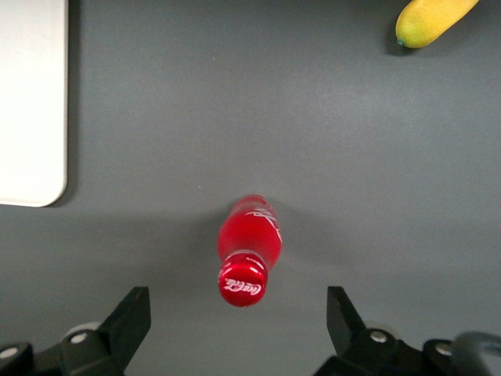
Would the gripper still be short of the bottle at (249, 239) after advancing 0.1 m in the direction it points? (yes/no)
no
